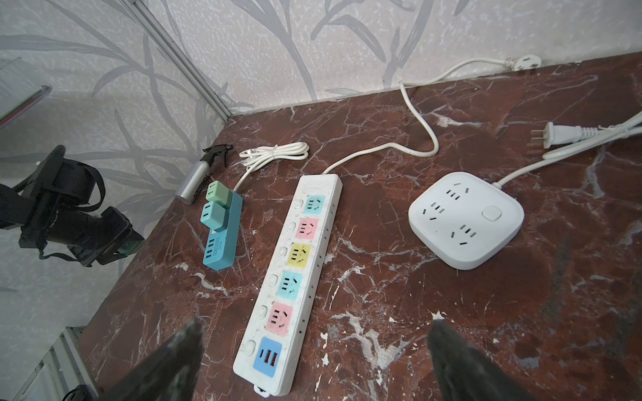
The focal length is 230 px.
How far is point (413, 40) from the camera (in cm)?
43.8
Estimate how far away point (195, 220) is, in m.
0.570
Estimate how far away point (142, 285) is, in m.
0.525
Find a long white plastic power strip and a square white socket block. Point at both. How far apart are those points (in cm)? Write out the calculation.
Long white plastic power strip: at (266, 361), depth ≈ 28.3 cm
Square white socket block: at (464, 218), depth ≈ 26.7 cm
Offset across the image ≈ 29.2 cm
Depth offset = 28.3 - 26.7 = 1.6 cm
Distance = sqrt(offset across the image^2 + depth offset^2) = sqrt(29.2^2 + 1.6^2) = 29.2 cm
